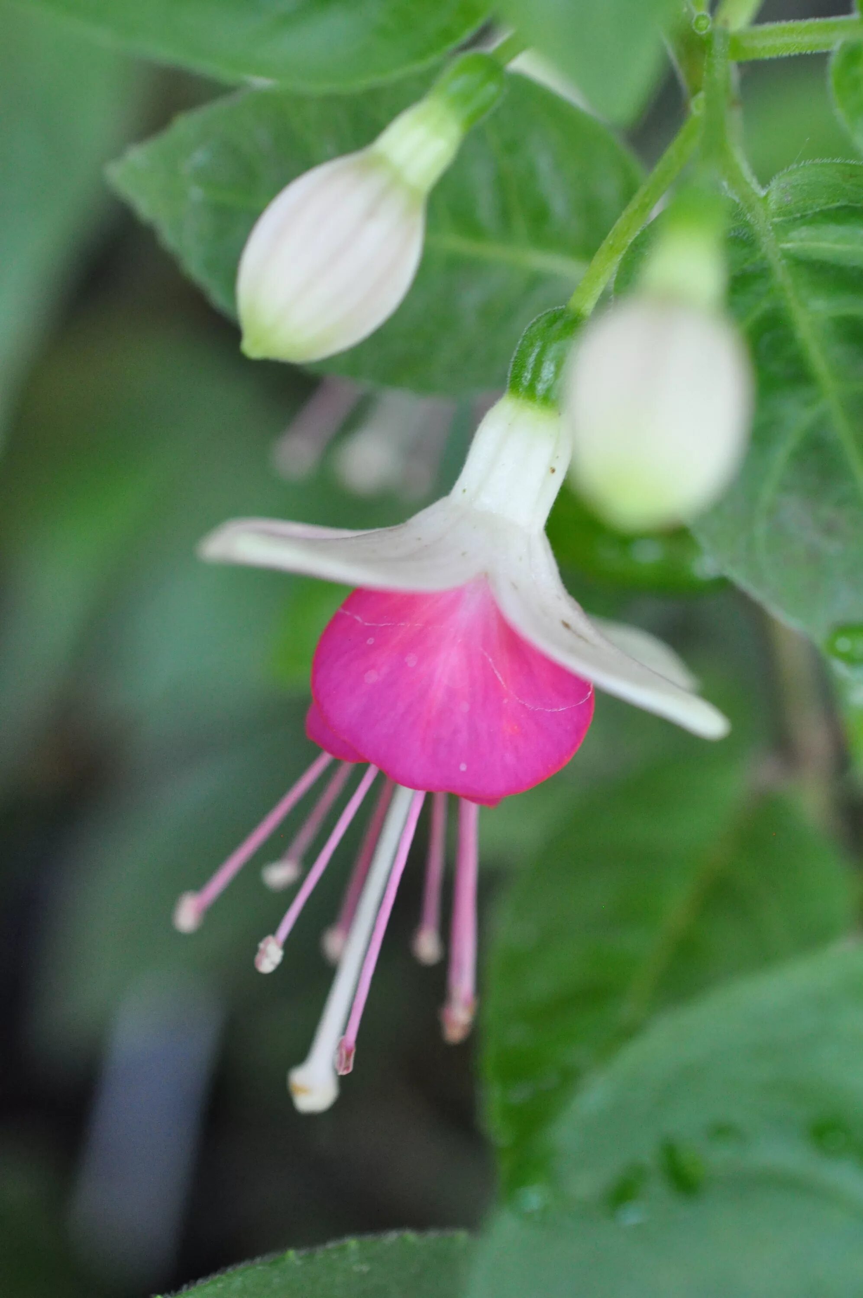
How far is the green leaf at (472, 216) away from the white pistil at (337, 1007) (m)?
0.073

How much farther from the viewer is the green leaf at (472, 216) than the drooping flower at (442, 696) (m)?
0.046

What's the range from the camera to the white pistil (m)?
0.145

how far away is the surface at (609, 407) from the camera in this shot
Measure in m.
0.106

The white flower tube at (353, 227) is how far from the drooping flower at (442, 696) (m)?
0.032

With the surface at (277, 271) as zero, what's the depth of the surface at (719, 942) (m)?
0.080

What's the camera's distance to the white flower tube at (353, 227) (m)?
0.132

